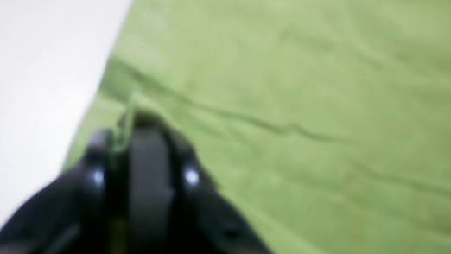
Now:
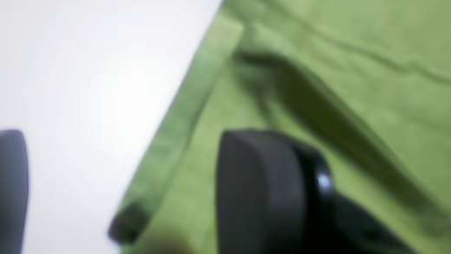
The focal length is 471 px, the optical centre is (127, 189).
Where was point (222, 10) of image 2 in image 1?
[100, 92]
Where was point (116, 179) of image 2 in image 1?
out of view
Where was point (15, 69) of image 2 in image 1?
out of view
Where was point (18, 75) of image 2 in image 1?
out of view
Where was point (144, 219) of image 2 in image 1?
out of view
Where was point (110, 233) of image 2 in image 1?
out of view
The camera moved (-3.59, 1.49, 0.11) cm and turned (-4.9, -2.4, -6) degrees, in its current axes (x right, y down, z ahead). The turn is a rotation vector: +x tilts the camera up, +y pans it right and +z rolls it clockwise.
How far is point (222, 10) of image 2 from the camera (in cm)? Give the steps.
In image 1: (100, 92)
Lens distortion: small
Corrected for the turn = (100, 92) rotated by (4.9, 2.4, 6) degrees = (132, 48)
Shift in x = 132 − 222 = -90 px
Pixels from centre = 132 − 127 = 5 px
Depth = (focal length × move right − pixels from centre × move ahead) / shift = (471 × (-3.59) − 5 × 0.11) / (-90) = (-1690.89 − 0.55) / (-90) = -1691.44 / (-90) = 18.8 cm
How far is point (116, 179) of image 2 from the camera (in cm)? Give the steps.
In image 1: out of view, so can't triangulate
Depth ≈ 16.3 cm
